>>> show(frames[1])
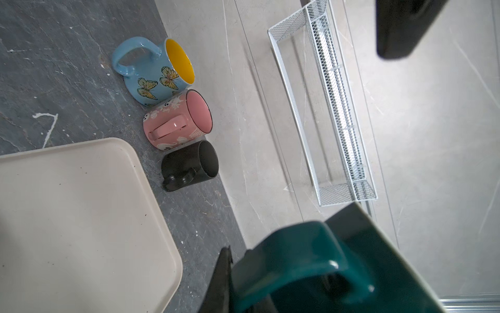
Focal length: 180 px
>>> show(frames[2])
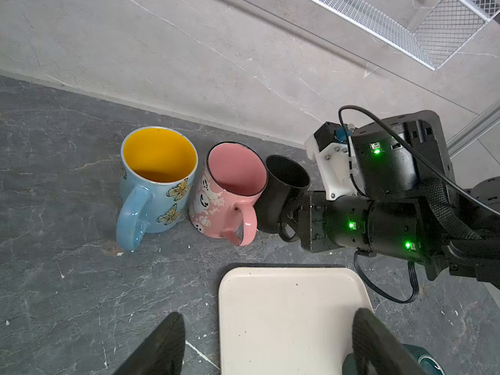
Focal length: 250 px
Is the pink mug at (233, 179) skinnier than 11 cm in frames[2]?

yes

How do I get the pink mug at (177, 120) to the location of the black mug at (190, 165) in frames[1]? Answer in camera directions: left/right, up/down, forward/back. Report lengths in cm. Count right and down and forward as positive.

[0.4, 7.2, 5.8]

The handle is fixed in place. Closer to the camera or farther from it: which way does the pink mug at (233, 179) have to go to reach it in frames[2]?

closer

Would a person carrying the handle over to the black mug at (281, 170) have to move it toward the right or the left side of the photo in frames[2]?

right

